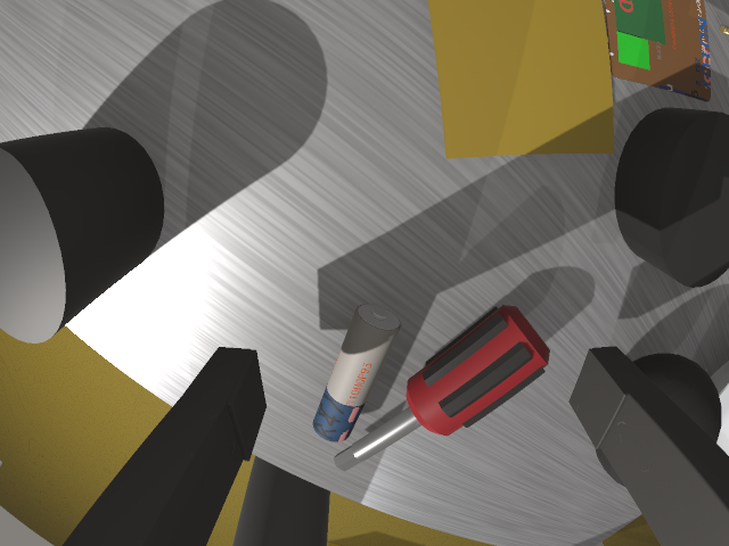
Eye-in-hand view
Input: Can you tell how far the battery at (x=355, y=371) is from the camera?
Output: 0.107 m
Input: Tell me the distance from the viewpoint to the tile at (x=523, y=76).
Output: 0.085 m
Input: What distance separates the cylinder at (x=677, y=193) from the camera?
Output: 0.076 m
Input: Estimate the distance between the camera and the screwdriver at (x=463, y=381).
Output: 0.100 m
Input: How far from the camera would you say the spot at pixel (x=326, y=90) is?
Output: 0.089 m
